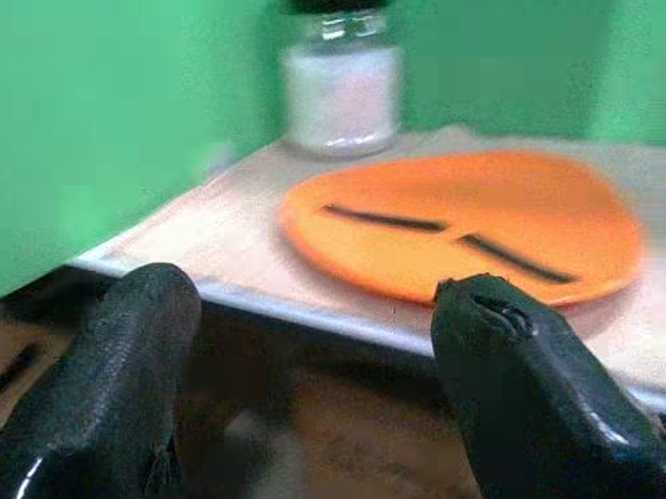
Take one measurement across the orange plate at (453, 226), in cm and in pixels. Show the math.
Real size ~ 22.7 cm
Edge pixels: (282, 225), (639, 229)
Size in the image = sqrt((639 - 282)**2 + (229 - 225)**2) = 357 px
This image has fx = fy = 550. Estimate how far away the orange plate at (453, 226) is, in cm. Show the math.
Distance from the camera = focal length * real size / size in the image = 550 * 22.7 / 357 = 35.0 cm
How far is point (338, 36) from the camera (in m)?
0.48
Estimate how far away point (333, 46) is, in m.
0.49
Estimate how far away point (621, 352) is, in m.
0.27
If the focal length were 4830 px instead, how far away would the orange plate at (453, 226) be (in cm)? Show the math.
Distance from the camera = focal length * real size / size in the image = 4830 * 22.7 / 357 = 307.1 cm
